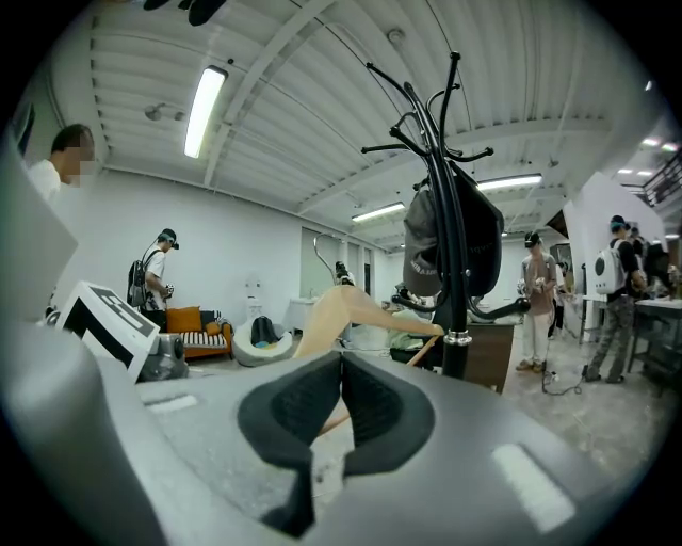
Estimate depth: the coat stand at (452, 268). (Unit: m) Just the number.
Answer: 0.28
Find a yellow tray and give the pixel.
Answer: no yellow tray in this image
